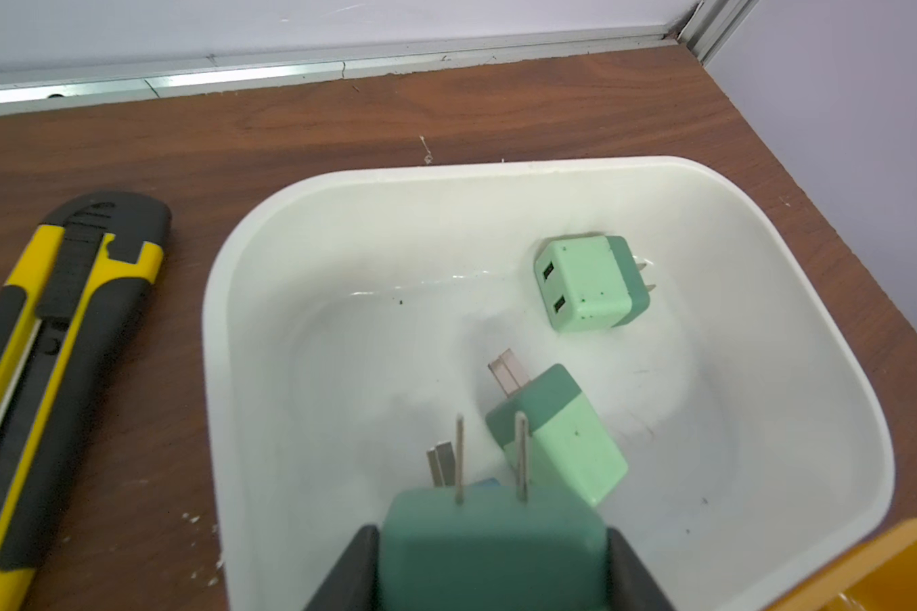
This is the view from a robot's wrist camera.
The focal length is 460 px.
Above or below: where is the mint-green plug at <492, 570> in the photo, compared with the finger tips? Below.
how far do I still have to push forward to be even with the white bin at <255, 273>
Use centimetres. 6.7 centimetres.
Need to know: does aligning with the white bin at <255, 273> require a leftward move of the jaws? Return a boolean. True
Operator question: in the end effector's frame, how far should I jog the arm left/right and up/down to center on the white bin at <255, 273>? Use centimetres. Left by 7.2 centimetres / up by 2.4 centimetres.
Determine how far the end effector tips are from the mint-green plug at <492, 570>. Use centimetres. 2.3 centimetres.
